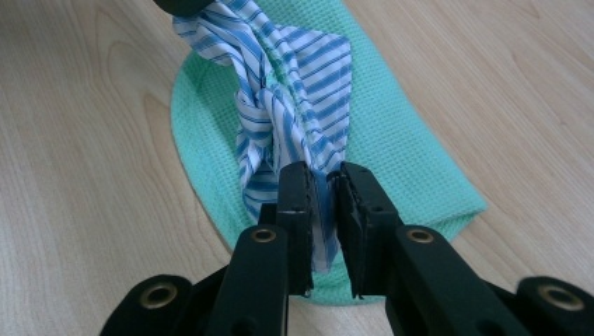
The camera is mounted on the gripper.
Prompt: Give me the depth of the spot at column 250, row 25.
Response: The z-distance from the camera to the spot at column 250, row 25 is 5.1 in.

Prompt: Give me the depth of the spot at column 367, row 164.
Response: The z-distance from the camera to the spot at column 367, row 164 is 5.9 in.

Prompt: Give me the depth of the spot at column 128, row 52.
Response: The z-distance from the camera to the spot at column 128, row 52 is 7.0 in.

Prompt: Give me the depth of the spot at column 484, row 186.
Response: The z-distance from the camera to the spot at column 484, row 186 is 6.7 in.

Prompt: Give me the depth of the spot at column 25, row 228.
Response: The z-distance from the camera to the spot at column 25, row 228 is 5.3 in.

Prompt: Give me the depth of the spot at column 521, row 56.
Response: The z-distance from the camera to the spot at column 521, row 56 is 8.5 in.

